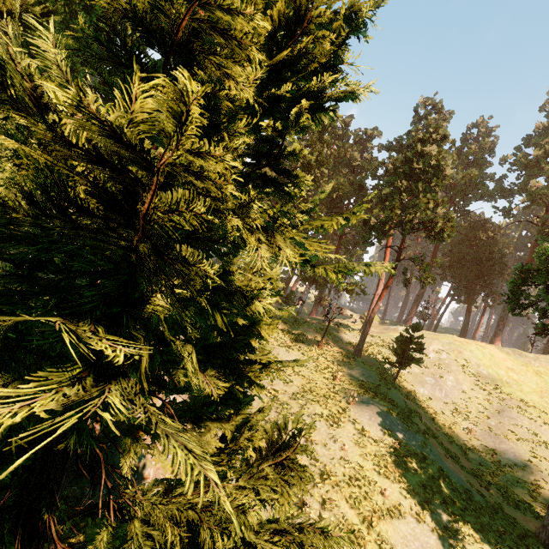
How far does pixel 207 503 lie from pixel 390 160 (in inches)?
1568

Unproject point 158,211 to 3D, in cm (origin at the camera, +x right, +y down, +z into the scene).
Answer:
(-53, -29, 126)

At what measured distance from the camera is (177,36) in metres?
1.75

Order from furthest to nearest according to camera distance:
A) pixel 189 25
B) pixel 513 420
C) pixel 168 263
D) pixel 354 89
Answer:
pixel 513 420 > pixel 354 89 > pixel 189 25 > pixel 168 263

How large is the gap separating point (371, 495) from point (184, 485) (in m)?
11.4

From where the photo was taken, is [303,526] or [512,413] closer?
[303,526]

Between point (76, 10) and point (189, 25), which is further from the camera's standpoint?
point (76, 10)

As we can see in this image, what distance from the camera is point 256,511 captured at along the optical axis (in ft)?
11.8

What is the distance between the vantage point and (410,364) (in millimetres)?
25953

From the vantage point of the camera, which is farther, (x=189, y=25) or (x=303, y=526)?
(x=303, y=526)

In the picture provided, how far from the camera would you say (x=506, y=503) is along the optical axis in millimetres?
16812

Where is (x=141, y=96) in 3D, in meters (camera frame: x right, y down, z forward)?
(-0.78, -1.04, 1.61)

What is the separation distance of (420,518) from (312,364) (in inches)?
429

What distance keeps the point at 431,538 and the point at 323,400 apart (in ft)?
24.5

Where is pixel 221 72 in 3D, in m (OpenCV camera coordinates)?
(-0.34, -1.31, 1.78)

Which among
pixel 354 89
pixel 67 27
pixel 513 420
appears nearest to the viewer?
pixel 354 89

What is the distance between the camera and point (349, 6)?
4375mm

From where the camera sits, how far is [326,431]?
49.1ft

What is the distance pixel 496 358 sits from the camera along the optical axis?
113 ft

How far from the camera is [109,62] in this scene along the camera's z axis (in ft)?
5.77

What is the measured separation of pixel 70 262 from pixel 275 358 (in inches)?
148

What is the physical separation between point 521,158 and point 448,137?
81.1 feet

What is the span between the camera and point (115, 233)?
5.39ft
